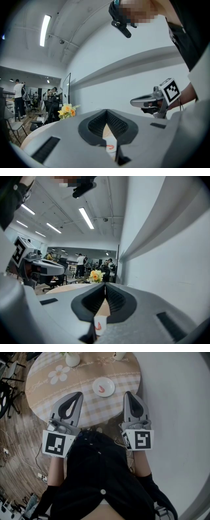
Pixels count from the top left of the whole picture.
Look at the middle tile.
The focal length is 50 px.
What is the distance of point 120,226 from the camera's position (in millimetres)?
2272

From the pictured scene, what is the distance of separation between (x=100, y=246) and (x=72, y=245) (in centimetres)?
239.1

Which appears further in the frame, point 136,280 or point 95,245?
point 95,245

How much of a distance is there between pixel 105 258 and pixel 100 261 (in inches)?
25.44

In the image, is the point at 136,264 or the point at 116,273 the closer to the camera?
the point at 136,264

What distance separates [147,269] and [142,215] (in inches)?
21.97

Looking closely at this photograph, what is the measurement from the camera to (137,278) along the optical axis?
0.75m

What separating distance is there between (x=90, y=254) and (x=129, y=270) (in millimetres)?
4679

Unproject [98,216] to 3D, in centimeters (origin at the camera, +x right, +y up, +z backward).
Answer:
(-29.8, 190.0, -196.6)

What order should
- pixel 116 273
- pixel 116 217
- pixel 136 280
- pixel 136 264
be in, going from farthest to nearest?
pixel 116 217, pixel 116 273, pixel 136 264, pixel 136 280

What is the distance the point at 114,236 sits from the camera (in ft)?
10.66

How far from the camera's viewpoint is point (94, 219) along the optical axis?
6.867 ft

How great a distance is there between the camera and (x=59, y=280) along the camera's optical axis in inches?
52.83

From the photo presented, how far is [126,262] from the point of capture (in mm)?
1594

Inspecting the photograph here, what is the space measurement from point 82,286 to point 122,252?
4.510 ft

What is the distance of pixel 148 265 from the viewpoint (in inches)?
19.49

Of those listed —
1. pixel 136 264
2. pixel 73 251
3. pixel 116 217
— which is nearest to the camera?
pixel 136 264

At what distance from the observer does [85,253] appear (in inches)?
212.08

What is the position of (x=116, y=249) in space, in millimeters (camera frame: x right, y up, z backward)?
(714, 633, -3213)

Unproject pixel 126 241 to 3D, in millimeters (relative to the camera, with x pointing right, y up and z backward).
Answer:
(464, 394, -1041)

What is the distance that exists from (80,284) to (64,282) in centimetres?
204.9

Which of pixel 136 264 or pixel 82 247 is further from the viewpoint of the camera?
pixel 82 247

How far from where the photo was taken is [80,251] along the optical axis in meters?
5.40
